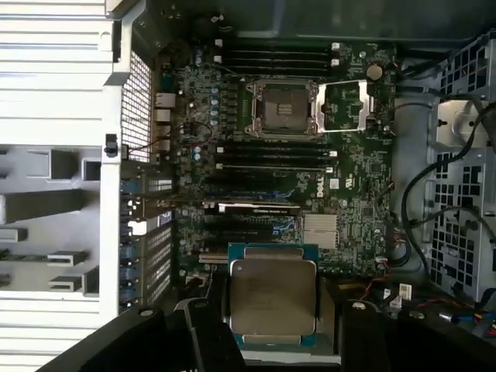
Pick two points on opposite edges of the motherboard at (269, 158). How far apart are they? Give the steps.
Actual span ~ 29.2 cm
Edge pixels: (168, 161), (390, 155)
Span in the image = sqrt((390 - 168)**2 + (161 - 155)**2) = 222 px
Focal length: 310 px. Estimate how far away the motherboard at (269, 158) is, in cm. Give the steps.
Depth = focal length * actual span / span in the image = 310 * 29.2 / 222 = 40.8 cm
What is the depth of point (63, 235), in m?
0.43
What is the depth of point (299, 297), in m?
0.15
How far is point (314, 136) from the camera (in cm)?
40.0
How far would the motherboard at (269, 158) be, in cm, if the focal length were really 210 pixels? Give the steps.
Depth = focal length * actual span / span in the image = 210 * 29.2 / 222 = 27.6 cm
